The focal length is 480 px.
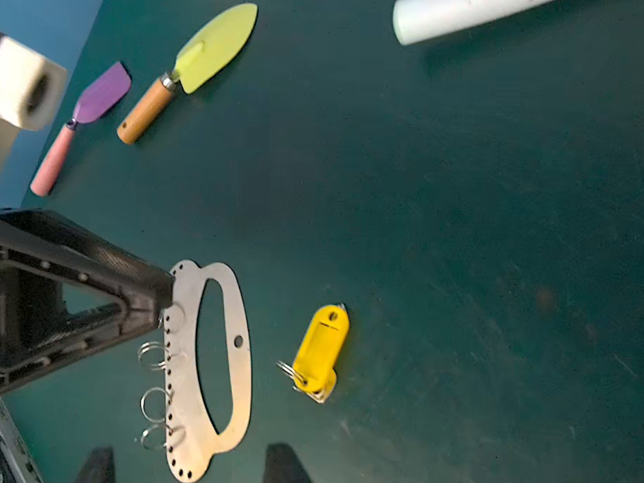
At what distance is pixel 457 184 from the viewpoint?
28.6 cm

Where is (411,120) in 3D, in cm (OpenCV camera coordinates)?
(5.0, -7.0, 31.1)

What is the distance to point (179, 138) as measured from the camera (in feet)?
1.447

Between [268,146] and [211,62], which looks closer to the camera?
[268,146]

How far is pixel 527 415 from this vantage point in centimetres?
24.3

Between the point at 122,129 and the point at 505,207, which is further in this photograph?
the point at 122,129

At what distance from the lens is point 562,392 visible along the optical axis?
0.784ft

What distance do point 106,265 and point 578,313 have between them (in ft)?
0.653

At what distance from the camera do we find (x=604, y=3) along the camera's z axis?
27.3 cm

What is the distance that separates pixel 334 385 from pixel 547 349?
4.06 inches

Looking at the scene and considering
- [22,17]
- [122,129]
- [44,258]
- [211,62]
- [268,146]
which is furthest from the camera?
[22,17]

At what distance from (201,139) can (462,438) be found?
0.293m

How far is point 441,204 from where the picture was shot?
0.287 m

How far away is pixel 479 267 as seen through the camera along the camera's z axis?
0.882ft

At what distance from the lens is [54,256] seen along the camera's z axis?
0.526 feet

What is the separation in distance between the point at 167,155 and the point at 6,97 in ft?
0.958

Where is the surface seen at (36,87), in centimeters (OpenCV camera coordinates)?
(-11.4, -5.8, 16.5)

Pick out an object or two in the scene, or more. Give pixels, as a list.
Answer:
- keyring (238, 378)
